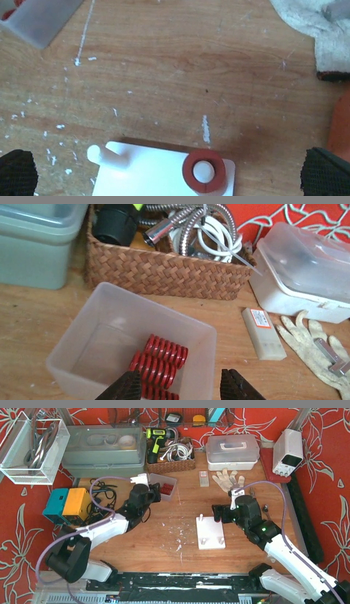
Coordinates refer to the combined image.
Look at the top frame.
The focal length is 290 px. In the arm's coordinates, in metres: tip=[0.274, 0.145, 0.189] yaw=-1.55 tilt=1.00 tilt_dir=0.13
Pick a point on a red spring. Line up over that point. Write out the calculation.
Red spring: pixel (203, 174)
Spot straight below the gripper: (200, 195)
Offset right in the image ~ 0.003 m
Offset up in the image ~ 0.011 m
Image right, in the arm's axes = (cos(yaw), sin(yaw)) = (cos(-1.55), sin(-1.55)) = (0.021, -1.000)
Image up, in the arm's axes = (-sin(yaw), cos(yaw)) = (1.000, 0.021)
Move = offset right * image right + offset up * image up = 0.003 * (0.021, -1.000) + 0.011 * (1.000, 0.021) = (0.011, -0.003) m
Goal = tip + move = (0.274, 0.145) + (0.011, -0.003) = (0.285, 0.142) m
Distance to move = sqrt(0.011**2 + (-0.003)**2) = 0.011 m
Lined up already (within 0.02 m)? 0.011 < 0.02, so yes
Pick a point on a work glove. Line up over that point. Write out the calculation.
Work glove: pixel (315, 14)
Spot straight below the gripper: (200, 195)
Offset right in the image ~ 0.125 m
Offset up in the image ~ 0.174 m
Image right, in the arm's axes = (cos(yaw), sin(yaw)) = (cos(-1.55), sin(-1.55)) = (0.021, -1.000)
Image up, in the arm's axes = (-sin(yaw), cos(yaw)) = (1.000, 0.021)
Move = offset right * image right + offset up * image up = 0.125 * (0.021, -1.000) + 0.174 * (1.000, 0.021) = (0.177, -0.121) m
Goal = tip + move = (0.274, 0.145) + (0.177, -0.121) = (0.451, 0.024) m
Distance to move = sqrt(0.177**2 + (-0.121)**2) = 0.214 m
Lined up already (within 0.02 m)? 0.214 >= 0.02, so no
